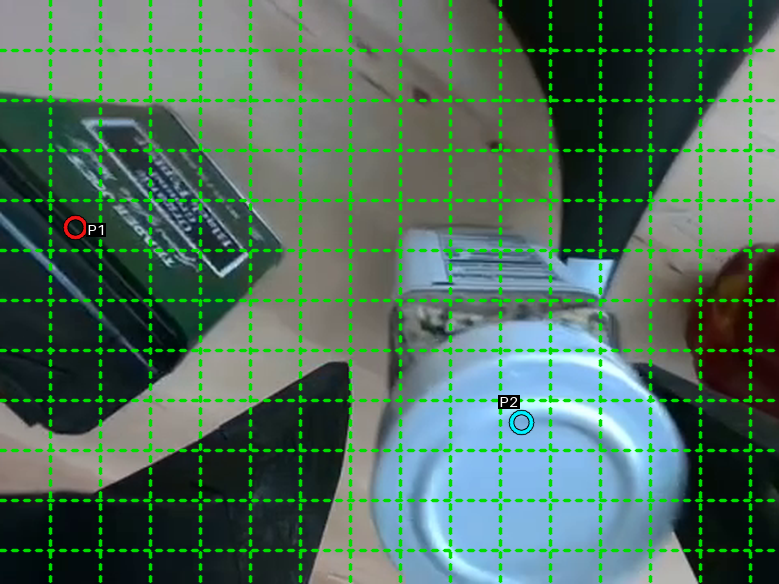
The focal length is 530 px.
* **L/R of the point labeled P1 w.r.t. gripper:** Left
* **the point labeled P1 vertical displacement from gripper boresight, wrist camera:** 3.5 centimeters up
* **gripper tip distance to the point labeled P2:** 4.3 centimeters
